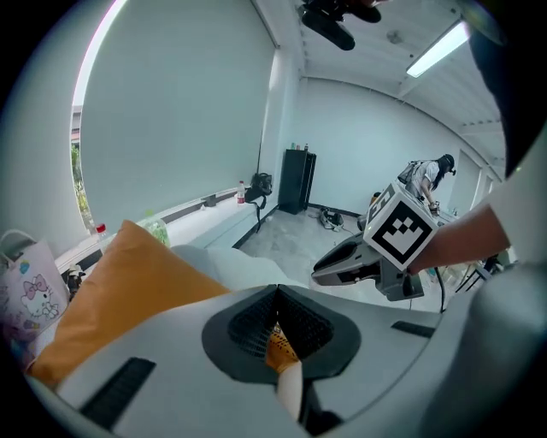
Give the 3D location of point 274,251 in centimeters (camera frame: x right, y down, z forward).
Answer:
(-1.9, 30.1, 124.9)

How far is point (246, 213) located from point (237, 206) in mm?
110

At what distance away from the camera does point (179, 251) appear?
46.0 cm

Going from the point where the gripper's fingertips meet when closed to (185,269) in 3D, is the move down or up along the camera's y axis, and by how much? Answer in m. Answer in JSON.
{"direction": "down", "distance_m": 0.082}

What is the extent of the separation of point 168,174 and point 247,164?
0.96m

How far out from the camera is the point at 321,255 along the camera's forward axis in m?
1.27

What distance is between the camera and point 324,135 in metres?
2.04

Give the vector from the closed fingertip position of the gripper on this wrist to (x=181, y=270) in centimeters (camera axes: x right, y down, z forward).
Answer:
(-25.8, 7.8, 17.0)

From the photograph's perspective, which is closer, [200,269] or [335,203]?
[200,269]

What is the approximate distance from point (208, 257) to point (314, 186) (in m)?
2.35

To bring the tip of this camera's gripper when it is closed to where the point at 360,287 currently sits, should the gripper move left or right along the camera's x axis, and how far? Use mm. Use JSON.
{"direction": "right", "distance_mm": 734}

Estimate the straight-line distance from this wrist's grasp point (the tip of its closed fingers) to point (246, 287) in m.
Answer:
0.57

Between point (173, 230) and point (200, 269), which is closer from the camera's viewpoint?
point (200, 269)

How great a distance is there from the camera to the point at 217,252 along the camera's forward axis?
2.033 feet

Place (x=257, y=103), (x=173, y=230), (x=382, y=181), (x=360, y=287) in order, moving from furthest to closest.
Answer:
(x=382, y=181) → (x=257, y=103) → (x=360, y=287) → (x=173, y=230)

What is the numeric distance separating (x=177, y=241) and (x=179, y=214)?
0.31m

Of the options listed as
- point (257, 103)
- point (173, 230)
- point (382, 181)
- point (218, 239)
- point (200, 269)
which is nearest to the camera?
point (200, 269)

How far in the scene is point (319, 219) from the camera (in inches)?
83.18

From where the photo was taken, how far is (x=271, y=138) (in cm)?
151.3

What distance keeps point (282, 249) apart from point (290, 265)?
0.749ft

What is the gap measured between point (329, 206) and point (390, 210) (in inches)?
104.07

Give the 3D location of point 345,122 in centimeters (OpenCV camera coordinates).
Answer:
(126.9, -180.6, 184.8)

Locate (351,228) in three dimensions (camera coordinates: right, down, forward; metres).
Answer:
(1.241, 0.133, 1.944)

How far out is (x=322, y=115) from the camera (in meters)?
1.91

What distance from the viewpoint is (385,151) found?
184.1 cm

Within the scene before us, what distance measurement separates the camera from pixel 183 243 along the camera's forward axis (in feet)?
1.86

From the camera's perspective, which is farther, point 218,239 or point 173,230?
point 218,239
